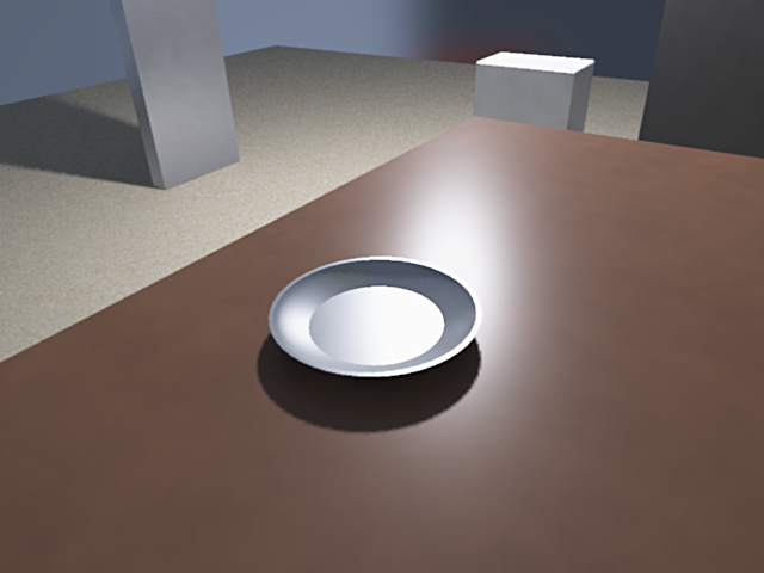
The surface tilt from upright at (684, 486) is 90 deg.
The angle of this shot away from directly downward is 59 deg.
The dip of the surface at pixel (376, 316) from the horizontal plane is 0 deg.
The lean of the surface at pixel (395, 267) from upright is 59 deg.
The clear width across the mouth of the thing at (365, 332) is 0.13 meters.
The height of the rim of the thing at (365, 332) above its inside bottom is 0.01 meters.
